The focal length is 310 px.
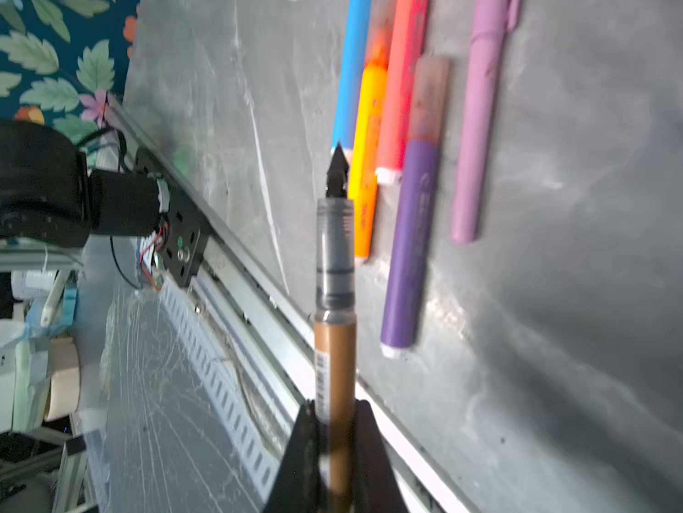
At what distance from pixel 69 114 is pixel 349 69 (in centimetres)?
57.5

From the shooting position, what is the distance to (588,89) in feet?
0.374

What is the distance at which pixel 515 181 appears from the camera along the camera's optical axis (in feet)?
0.425

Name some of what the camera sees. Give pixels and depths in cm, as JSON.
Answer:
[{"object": "brown pen", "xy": [336, 357], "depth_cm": 8.0}]

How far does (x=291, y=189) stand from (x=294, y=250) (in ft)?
0.134

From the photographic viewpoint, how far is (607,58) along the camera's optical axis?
110 millimetres

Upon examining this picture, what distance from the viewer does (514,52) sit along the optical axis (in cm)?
12.8

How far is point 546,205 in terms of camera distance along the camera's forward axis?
0.404 ft

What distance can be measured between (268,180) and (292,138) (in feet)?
0.119

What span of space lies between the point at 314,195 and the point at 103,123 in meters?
0.545

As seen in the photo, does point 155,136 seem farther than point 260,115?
Yes

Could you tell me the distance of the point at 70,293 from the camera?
59.2cm

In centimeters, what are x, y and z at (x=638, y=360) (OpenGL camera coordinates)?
(9.9, -3.2, -10.9)

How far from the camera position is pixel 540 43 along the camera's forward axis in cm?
12.3

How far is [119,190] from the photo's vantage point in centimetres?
28.9

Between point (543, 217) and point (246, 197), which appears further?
point (246, 197)

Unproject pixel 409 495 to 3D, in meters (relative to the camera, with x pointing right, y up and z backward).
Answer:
(0.033, -0.111, -0.161)

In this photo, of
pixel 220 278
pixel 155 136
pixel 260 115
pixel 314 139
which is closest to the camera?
pixel 314 139
